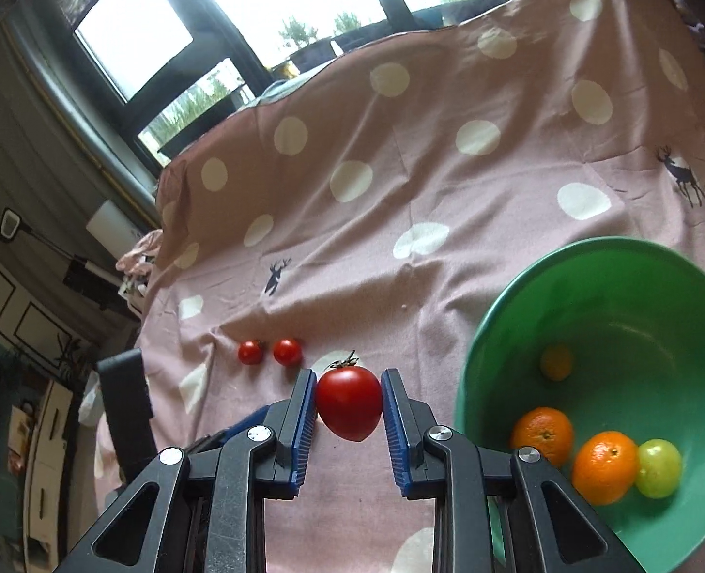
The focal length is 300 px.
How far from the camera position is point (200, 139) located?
513mm

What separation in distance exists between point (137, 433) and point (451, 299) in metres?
0.221

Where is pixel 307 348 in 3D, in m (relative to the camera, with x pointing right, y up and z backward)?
(-0.045, -0.063, -0.295)

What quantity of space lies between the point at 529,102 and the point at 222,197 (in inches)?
22.39

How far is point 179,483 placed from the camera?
0.054 metres

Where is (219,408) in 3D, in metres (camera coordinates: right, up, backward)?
(-0.149, -0.134, -0.290)

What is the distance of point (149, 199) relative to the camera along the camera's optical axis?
96.5cm

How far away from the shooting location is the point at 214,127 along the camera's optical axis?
49.9cm

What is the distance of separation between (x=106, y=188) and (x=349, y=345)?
1224 mm

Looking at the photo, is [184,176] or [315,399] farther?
[184,176]

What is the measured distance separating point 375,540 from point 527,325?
0.183 m

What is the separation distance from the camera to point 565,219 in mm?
244

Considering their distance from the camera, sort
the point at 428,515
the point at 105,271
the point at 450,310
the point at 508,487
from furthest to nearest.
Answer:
the point at 105,271
the point at 450,310
the point at 428,515
the point at 508,487

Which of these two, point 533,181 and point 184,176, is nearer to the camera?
point 533,181

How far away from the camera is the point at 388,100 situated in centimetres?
40.2

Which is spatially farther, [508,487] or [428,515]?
[428,515]

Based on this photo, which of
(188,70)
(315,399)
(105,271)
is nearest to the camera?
(315,399)

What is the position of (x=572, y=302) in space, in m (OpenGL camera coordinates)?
(0.158, -0.010, -0.173)

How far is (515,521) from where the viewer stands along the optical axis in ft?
0.161

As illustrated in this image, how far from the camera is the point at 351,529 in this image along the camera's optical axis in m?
0.164

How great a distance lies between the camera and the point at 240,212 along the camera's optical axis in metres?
0.535

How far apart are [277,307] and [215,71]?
1.107m

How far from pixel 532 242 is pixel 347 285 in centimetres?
18.6
